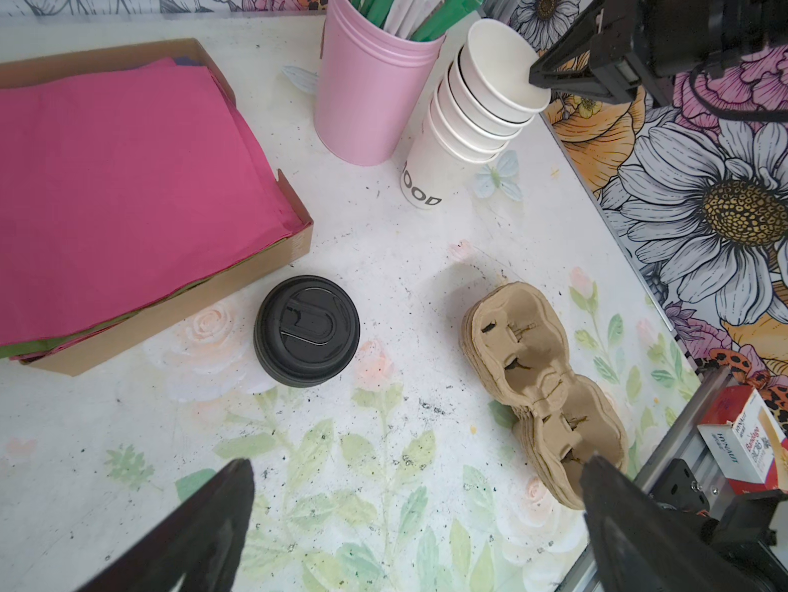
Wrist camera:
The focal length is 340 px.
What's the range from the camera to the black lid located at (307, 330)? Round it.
11 inches
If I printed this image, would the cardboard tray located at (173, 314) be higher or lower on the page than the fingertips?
higher
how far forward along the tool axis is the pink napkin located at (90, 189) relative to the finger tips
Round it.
8 inches
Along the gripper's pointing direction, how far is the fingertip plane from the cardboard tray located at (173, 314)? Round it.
7 inches
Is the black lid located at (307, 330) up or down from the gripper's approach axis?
down
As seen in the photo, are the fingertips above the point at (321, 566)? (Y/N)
Y
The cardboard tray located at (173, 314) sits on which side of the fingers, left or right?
left
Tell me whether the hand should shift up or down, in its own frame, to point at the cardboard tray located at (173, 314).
down
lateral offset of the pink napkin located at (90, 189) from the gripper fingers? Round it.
left 10 inches
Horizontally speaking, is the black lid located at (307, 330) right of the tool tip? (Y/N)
N
